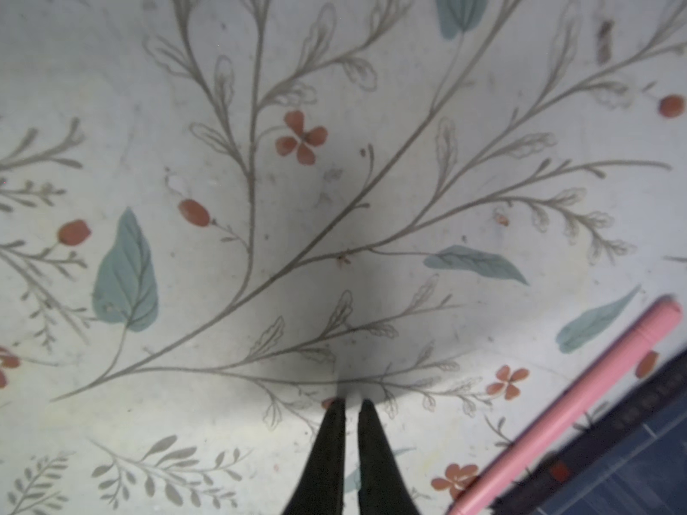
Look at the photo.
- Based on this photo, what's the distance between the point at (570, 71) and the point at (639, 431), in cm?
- I'd say 12.1cm.
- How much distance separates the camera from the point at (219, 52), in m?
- About 0.066m from the camera.
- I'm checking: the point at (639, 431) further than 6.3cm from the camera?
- yes
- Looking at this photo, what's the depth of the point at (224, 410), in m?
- It's roughly 0.098m from the lens.
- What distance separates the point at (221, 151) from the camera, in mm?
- Maybe 73mm.
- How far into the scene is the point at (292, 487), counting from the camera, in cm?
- Roughly 11.1cm from the viewpoint.
